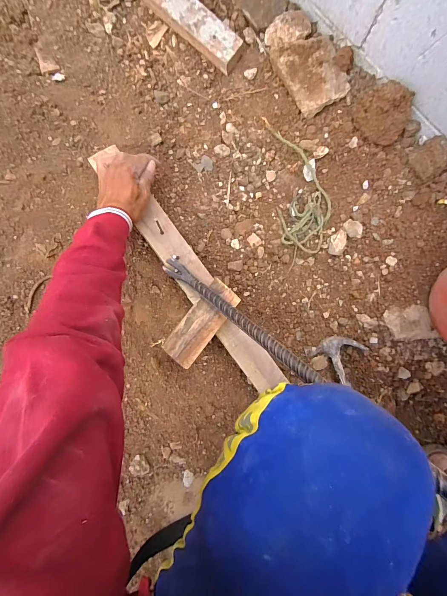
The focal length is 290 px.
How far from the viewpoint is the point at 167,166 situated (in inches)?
22.29

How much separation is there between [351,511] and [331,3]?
0.760 m

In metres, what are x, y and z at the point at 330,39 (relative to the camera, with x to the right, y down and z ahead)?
(0.209, -0.508, 0.568)

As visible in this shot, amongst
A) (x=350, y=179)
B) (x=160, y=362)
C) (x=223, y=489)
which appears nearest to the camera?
(x=223, y=489)

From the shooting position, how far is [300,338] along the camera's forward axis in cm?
57.2

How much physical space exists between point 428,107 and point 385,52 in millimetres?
124

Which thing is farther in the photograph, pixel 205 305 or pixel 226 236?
pixel 226 236

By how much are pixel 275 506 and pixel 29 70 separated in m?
0.792

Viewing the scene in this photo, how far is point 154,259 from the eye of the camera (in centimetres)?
54.4

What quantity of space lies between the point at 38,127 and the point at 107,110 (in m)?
0.129

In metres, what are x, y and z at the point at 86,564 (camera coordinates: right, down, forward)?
(-0.075, 0.146, 0.158)

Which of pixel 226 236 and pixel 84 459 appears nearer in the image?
pixel 84 459

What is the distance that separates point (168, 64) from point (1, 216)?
17.62 inches

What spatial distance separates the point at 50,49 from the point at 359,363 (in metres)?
0.873

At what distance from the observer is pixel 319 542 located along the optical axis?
0.190 meters

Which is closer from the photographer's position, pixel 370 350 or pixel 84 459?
pixel 84 459

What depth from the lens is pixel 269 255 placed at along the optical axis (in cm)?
56.9

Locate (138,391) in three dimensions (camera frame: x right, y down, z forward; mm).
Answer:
(-154, 169, 528)

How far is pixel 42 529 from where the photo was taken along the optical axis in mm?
155

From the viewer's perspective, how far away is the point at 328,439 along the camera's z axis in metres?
0.203

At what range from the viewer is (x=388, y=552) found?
0.188 metres

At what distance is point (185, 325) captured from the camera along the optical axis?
47.4 centimetres

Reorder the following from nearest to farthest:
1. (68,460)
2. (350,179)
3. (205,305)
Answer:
(68,460)
(205,305)
(350,179)
